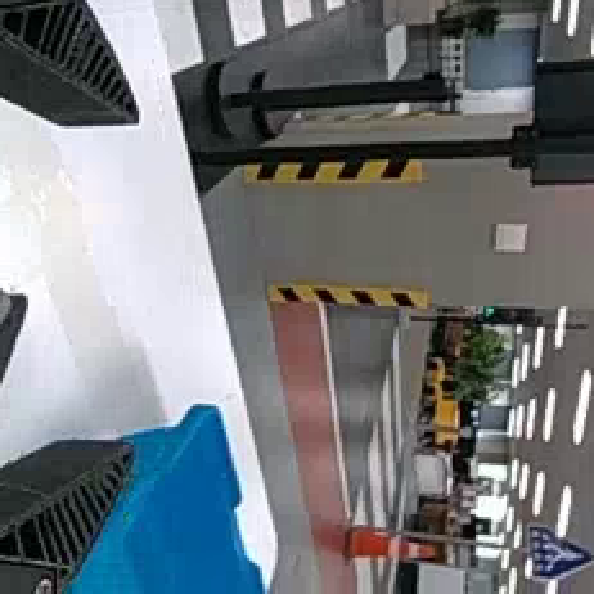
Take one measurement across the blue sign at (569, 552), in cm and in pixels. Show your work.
Actual size ≈ 52.4 cm
Opposite edges: (531, 552), (592, 552)
Apparent size = 592 - 531 = 61 px
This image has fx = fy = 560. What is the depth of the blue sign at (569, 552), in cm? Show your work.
Depth = focal length × actual size / apparent size = 560 × 52.4 / 61 = 481.0 cm
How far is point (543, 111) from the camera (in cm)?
147.6
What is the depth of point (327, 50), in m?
3.922
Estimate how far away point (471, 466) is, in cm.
1026.9
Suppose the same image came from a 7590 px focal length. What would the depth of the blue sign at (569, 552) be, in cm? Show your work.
Depth = focal length × actual size / apparent size = 7590 × 52.4 / 61 = 6519.9 cm
